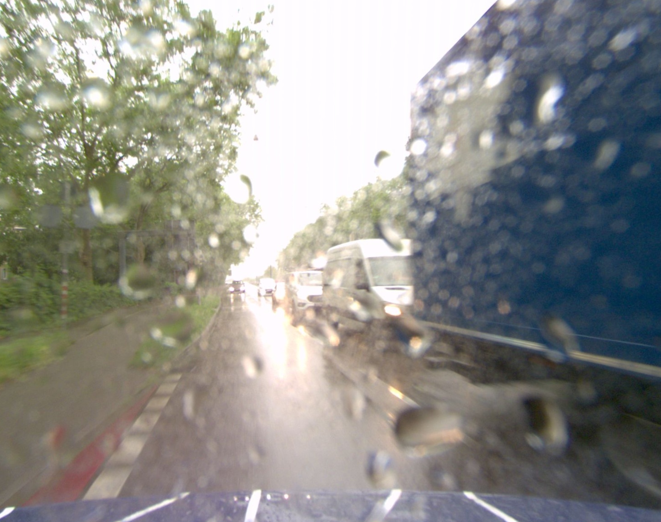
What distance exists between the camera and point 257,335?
12176 mm

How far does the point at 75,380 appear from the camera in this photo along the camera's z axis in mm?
6248

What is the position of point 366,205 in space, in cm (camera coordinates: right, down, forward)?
(478, -856, 6772)

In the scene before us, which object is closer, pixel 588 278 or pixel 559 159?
pixel 588 278

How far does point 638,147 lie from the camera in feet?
8.87

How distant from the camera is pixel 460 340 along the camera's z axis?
442 centimetres

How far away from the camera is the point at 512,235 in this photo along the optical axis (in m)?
3.63

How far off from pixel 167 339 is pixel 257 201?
42.5m

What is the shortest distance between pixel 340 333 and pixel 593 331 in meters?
10.0

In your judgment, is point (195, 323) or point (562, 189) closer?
point (562, 189)

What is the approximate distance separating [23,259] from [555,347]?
48.0 meters

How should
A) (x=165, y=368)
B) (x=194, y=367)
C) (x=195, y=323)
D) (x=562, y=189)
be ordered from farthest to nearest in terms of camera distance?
(x=195, y=323)
(x=194, y=367)
(x=165, y=368)
(x=562, y=189)

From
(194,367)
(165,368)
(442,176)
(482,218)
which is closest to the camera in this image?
(482,218)

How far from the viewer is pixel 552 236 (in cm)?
328

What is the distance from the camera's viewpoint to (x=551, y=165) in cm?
330

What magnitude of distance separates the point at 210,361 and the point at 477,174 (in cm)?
639

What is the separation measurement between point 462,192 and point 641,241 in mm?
1839

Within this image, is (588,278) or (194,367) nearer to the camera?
(588,278)

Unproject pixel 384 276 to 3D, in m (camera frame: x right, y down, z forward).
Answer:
(1.19, 0.42, 10.63)

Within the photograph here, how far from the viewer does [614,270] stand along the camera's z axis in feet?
9.17

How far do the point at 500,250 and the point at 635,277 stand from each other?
3.82 feet

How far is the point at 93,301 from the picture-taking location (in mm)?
16396

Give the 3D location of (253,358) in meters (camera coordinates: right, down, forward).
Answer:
(-1.73, 2.10, 8.67)
